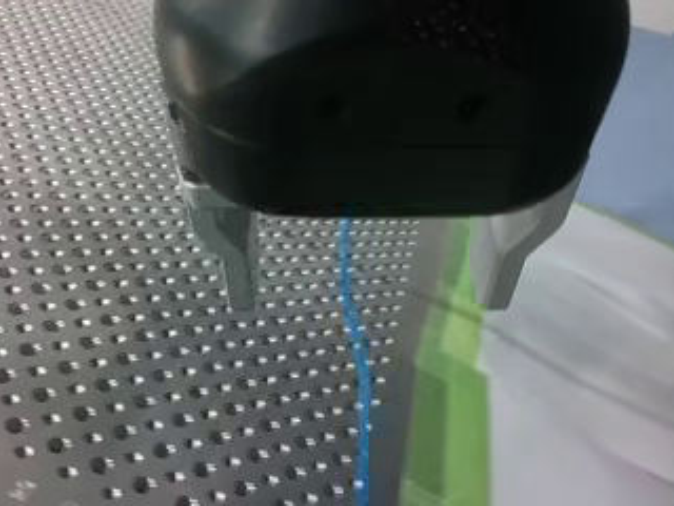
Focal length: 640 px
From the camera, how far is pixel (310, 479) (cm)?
Its depth is about 30.7 centimeters.

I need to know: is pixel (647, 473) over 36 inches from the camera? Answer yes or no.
No.

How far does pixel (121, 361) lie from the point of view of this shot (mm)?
It's roughly 324 millimeters from the lens.

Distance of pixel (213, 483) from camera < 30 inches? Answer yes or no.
Yes.

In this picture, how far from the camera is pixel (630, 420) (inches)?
Somewhere near 18.6 inches.

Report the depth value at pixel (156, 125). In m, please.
Looks like 0.531 meters.

